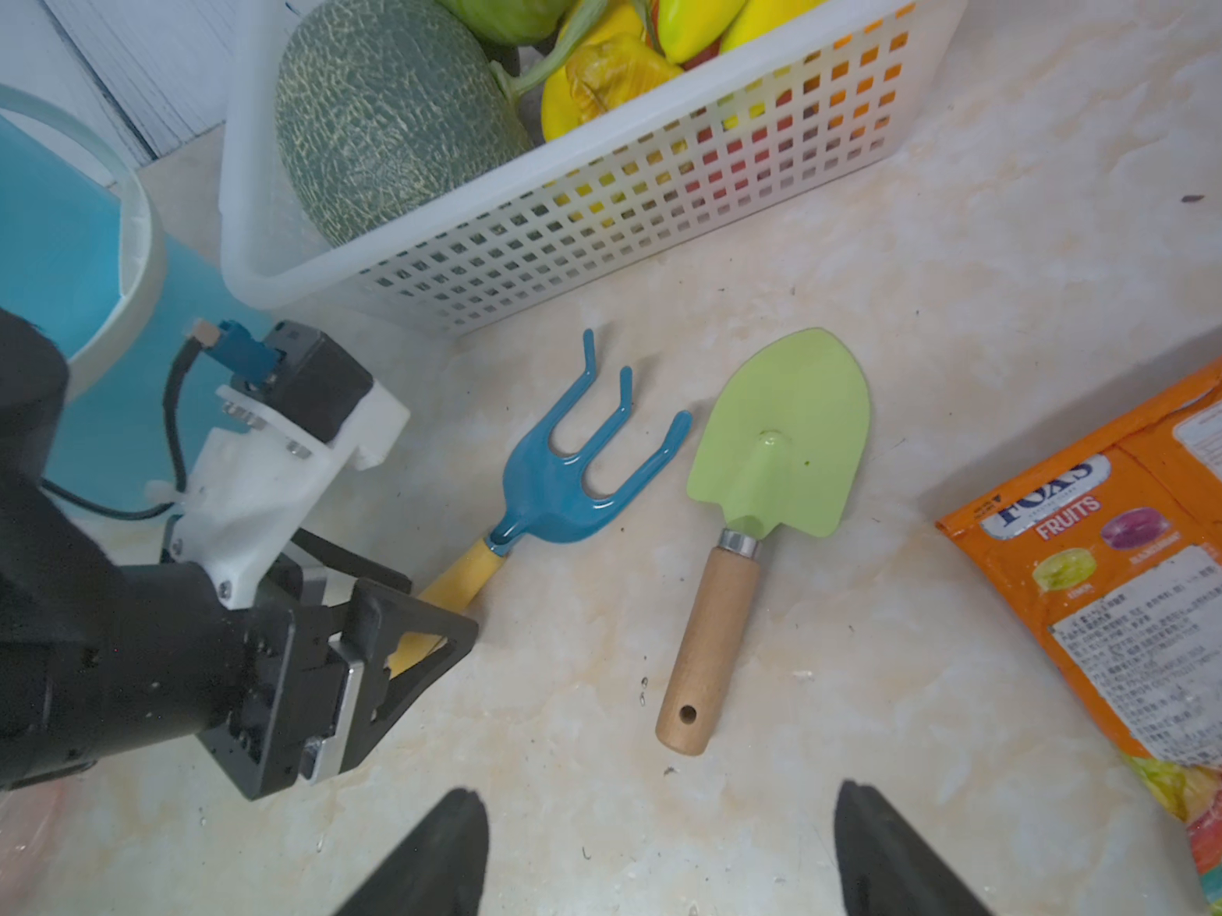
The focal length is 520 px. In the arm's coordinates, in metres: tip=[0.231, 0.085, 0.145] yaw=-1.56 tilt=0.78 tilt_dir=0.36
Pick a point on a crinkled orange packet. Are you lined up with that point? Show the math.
Crinkled orange packet: at (1220, 526)
Where the gripper would land, going straight down: (767, 710)
Offset right in the image ~ 0.147 m
Offset up in the image ~ 0.060 m
Image right, in the arm's axes = (cos(yaw), sin(yaw)) = (cos(-1.56), sin(-1.56)) = (0.011, -1.000)
Image up, in the arm's axes = (-sin(yaw), cos(yaw)) = (1.000, 0.011)
Move = offset right * image right + offset up * image up = 0.147 * (0.011, -1.000) + 0.060 * (1.000, 0.011) = (0.062, -0.146) m
Target = tip + move = (0.231, 0.085) + (0.062, -0.146) = (0.293, -0.061) m
Distance to move = sqrt(0.062**2 + (-0.146)**2) = 0.159 m
Lined up (within 0.02 m)? 0.159 >= 0.02, so no
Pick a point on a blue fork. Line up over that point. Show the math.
Blue fork: at (571, 486)
Where the gripper would land, going straight down: (767, 710)
Offset right in the image ~ -0.094 m
Offset up in the image ~ 0.096 m
Image right, in the arm's axes = (cos(yaw), sin(yaw)) = (cos(-1.56), sin(-1.56)) = (0.011, -1.000)
Image up, in the arm's axes = (-sin(yaw), cos(yaw)) = (1.000, 0.011)
Move = offset right * image right + offset up * image up = -0.094 * (0.011, -1.000) + 0.096 * (1.000, 0.011) = (0.095, 0.095) m
Target = tip + move = (0.231, 0.085) + (0.095, 0.095) = (0.326, 0.180) m
Distance to move = sqrt(0.095**2 + 0.095**2) = 0.134 m
Lined up to begin with (within 0.02 m)? 0.134 >= 0.02, so no
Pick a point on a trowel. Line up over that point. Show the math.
Trowel: at (782, 438)
Where the gripper would land, going straight down: (767, 710)
Offset right in the image ~ 0.013 m
Offset up in the image ~ 0.107 m
Image right, in the arm's axes = (cos(yaw), sin(yaw)) = (cos(-1.56), sin(-1.56)) = (0.011, -1.000)
Image up, in the arm's axes = (-sin(yaw), cos(yaw)) = (1.000, 0.011)
Move = offset right * image right + offset up * image up = 0.013 * (0.011, -1.000) + 0.107 * (1.000, 0.011) = (0.107, -0.012) m
Target = tip + move = (0.231, 0.085) + (0.107, -0.012) = (0.338, 0.073) m
Distance to move = sqrt(0.107**2 + (-0.012)**2) = 0.108 m
Lined up to begin with (within 0.02 m)? 0.108 >= 0.02, so no
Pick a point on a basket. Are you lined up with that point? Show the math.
Basket: at (611, 210)
Where the gripper would land, going straight down: (767, 710)
Offset right in the image ~ -0.053 m
Offset up in the image ~ 0.200 m
Image right, in the arm's axes = (cos(yaw), sin(yaw)) = (cos(-1.56), sin(-1.56)) = (0.011, -1.000)
Image up, in the arm's axes = (-sin(yaw), cos(yaw)) = (1.000, 0.011)
Move = offset right * image right + offset up * image up = -0.053 * (0.011, -1.000) + 0.200 * (1.000, 0.011) = (0.199, 0.055) m
Target = tip + move = (0.231, 0.085) + (0.199, 0.055) = (0.430, 0.140) m
Distance to move = sqrt(0.199**2 + 0.055**2) = 0.206 m
Lined up (within 0.02 m)? 0.206 >= 0.02, so no
